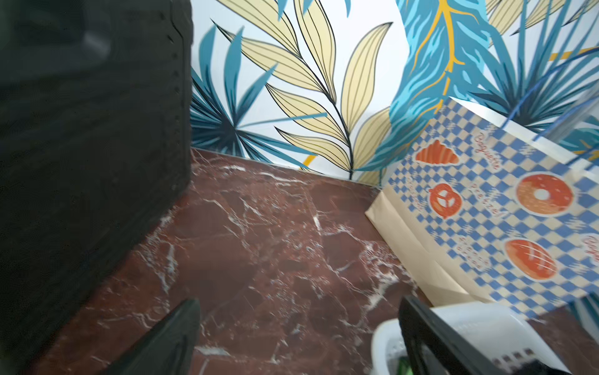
Question: Suppose the black case at (96, 91) and a cup placed at the exact middle of the image trade positions. Which way does the black case at (96, 91) travel, right or left?
Answer: right

Question: To grab the black case at (96, 91), should the gripper move toward the left or right side of the image?
Answer: left

